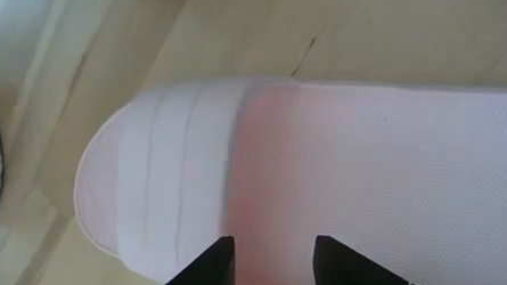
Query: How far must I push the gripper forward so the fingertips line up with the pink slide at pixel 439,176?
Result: ~33 millimetres.
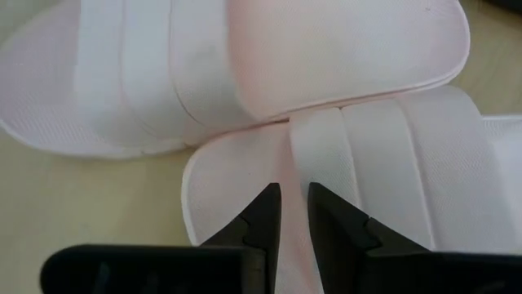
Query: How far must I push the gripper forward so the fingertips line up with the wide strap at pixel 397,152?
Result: ~7 millimetres.
